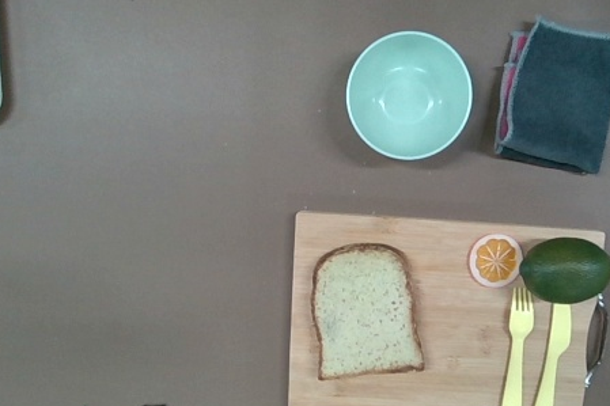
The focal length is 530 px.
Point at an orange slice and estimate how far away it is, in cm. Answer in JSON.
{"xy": [493, 255], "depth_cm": 55.8}
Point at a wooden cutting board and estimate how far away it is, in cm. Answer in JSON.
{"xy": [461, 315], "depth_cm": 57.2}
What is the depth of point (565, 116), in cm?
53.0
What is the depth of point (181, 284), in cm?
58.6
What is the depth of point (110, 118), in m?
0.565
